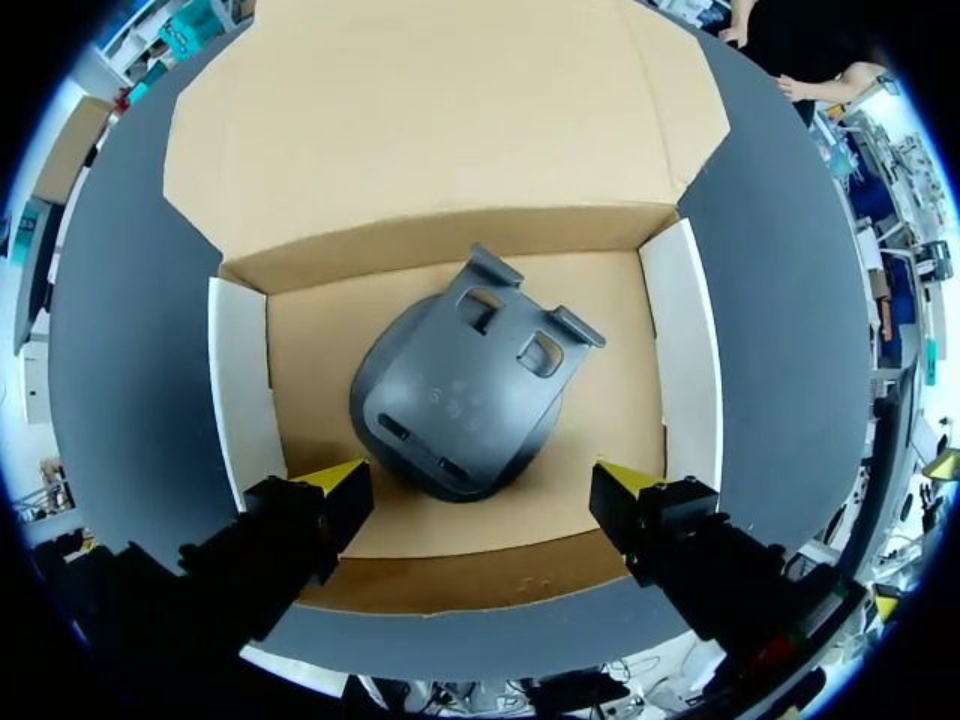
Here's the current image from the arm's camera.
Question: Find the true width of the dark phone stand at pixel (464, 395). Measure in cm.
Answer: 8.0 cm

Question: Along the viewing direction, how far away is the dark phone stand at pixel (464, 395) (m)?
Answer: 0.109 m

